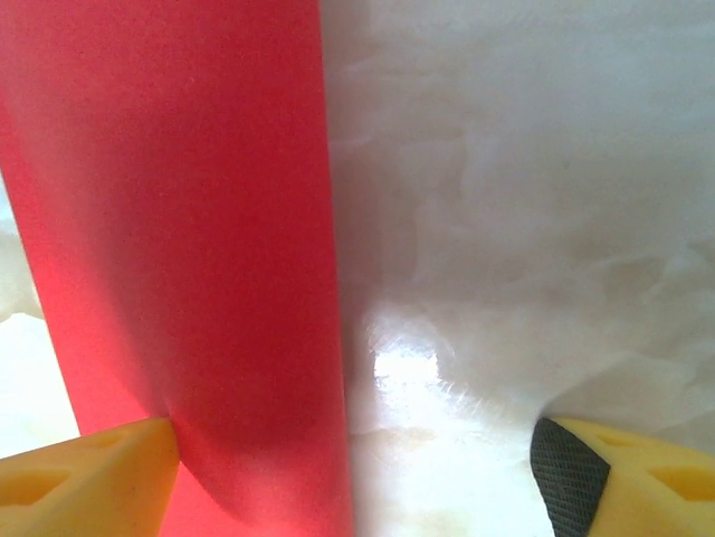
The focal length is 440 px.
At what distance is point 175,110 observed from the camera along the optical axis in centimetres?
7.3

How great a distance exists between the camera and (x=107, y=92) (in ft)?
0.249

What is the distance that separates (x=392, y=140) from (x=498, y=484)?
0.079m

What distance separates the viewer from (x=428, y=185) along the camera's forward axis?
81mm

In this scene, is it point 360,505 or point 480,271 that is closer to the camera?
point 480,271

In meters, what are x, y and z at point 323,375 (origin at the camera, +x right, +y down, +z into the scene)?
(-0.007, 0.021, 0.091)

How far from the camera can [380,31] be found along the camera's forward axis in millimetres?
75

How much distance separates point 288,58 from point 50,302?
0.087 meters

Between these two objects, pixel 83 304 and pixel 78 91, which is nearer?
pixel 78 91

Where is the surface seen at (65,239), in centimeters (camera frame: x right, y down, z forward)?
(-6.5, -0.7, 9.6)

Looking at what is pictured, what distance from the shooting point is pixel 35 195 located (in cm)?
9.8

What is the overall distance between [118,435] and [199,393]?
0.053ft

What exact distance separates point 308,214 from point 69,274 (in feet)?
0.206

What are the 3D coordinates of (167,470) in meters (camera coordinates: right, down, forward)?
(-0.039, 0.040, 0.088)

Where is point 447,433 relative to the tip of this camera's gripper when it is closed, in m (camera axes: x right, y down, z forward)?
(0.019, 0.001, 0.005)

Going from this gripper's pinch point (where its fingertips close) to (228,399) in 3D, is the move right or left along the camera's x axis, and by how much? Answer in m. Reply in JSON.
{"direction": "left", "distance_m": 0.027}

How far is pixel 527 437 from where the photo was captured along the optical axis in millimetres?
94

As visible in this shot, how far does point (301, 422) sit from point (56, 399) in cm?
8.6

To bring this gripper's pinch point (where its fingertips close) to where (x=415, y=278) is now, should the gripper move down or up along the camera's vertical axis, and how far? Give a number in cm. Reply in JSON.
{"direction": "up", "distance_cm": 3.4}

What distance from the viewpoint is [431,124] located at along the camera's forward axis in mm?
78

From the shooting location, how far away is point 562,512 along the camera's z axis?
0.271ft

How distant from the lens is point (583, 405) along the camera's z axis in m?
0.088

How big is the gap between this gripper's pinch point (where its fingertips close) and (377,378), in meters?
0.013

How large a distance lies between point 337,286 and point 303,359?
1.7cm
